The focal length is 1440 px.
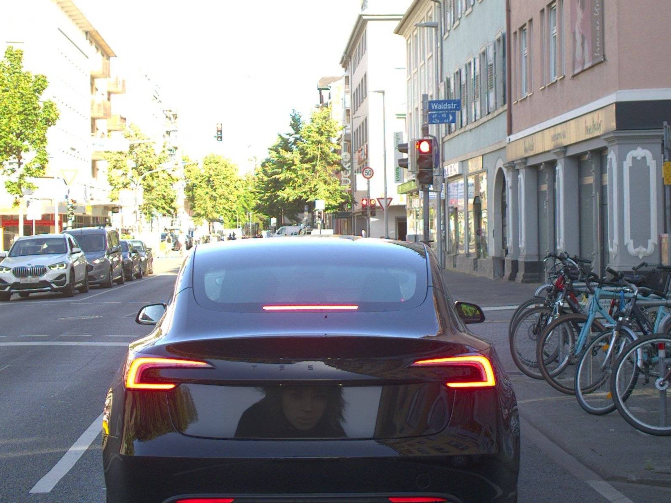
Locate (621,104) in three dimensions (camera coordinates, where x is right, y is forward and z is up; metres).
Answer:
(5.54, 27.93, 2.84)

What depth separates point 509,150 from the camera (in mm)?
42327

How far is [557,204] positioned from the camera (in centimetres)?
3736

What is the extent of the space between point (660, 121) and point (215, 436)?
2253 cm

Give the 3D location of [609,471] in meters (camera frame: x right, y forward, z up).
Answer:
(1.69, 8.92, -1.35)

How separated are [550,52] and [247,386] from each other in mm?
30813

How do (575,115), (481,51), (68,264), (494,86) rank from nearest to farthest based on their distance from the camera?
(575,115) → (68,264) → (494,86) → (481,51)

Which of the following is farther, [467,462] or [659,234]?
[659,234]

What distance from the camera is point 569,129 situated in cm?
3287

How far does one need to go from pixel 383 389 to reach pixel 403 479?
0.36 metres

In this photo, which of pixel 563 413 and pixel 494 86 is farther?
pixel 494 86

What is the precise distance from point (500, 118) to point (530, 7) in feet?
19.3

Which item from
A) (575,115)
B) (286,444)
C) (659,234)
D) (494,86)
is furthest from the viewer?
(494,86)

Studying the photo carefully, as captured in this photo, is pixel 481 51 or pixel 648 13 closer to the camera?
pixel 648 13

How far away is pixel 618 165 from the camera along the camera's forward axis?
30.2m

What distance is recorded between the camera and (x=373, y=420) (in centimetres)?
572

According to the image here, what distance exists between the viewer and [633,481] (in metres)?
8.56

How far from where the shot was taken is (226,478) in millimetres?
5666

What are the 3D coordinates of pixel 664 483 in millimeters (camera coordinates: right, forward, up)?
(1924, 8454, -1347)

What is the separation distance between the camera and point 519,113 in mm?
40444

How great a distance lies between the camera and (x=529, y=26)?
38563 millimetres

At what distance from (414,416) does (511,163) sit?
121 feet

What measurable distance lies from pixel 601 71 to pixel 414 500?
2521 cm
